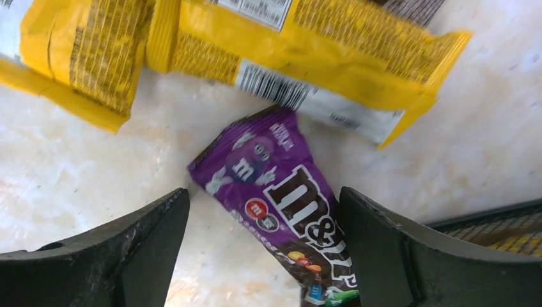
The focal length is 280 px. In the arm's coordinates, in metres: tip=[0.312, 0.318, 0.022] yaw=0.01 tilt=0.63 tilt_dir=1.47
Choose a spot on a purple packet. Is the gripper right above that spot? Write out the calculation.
Purple packet: pixel (254, 169)
Going straight down, the gripper lands at: (263, 193)
Offset right in the image ≈ -0.006 m
Offset up in the image ≈ 0.019 m
Image right, in the arm's axes = (cos(yaw), sin(yaw)) = (cos(0.01), sin(0.01)) = (1.000, 0.010)
Image up, in the arm's axes = (-sin(yaw), cos(yaw)) = (-0.010, 1.000)
Move = offset right × image right + offset up × image up = -0.006 × (1.000, 0.010) + 0.019 × (-0.010, 1.000) = (-0.006, 0.019) m
New position = tip + move = (0.312, 0.318) + (-0.006, 0.019) = (0.306, 0.337) m
Distance to move = √((-0.006)² + 0.019²) = 0.01992 m
Lined up (within 0.02 m)? 0.01992 < 0.02, so yes
